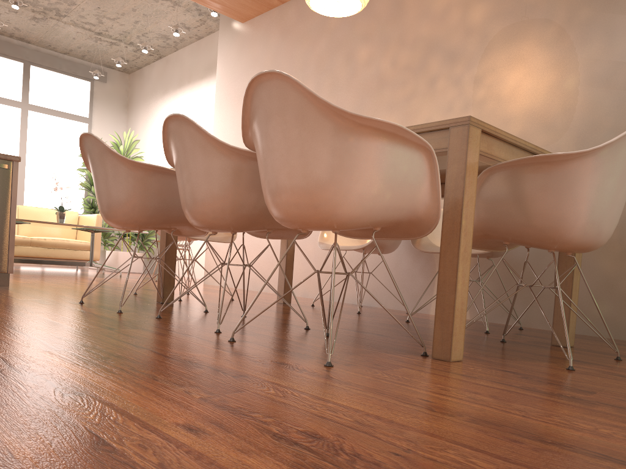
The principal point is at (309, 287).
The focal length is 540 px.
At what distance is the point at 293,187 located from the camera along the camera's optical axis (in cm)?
168

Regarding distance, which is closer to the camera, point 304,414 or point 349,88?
point 304,414

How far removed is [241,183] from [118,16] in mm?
6294

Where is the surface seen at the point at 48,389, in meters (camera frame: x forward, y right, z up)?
(1.09, -0.53, -0.21)

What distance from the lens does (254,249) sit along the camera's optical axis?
5.44m

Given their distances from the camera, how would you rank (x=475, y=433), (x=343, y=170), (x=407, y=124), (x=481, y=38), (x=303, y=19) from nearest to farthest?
1. (x=475, y=433)
2. (x=343, y=170)
3. (x=481, y=38)
4. (x=407, y=124)
5. (x=303, y=19)

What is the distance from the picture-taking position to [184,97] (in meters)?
7.96

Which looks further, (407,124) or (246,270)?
(246,270)

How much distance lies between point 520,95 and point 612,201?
5.94ft

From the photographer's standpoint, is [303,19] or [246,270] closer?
[303,19]

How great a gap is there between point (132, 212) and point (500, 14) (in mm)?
2709

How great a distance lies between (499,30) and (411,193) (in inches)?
96.4

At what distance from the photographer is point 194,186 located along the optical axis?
2227mm

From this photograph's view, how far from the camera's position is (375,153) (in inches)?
63.6

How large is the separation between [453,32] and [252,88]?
2.68 metres

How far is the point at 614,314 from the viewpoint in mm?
2998

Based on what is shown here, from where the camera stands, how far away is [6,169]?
3.66 meters

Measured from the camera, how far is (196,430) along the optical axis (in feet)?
2.93

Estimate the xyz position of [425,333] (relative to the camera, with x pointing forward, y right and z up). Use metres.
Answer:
(2.62, 0.56, -0.23)

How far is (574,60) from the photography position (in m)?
3.19

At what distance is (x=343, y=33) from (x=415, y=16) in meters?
0.75

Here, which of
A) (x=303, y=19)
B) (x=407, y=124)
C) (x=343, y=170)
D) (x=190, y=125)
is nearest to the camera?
(x=343, y=170)

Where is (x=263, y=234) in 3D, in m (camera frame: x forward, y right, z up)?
(2.67, -0.23, 0.26)
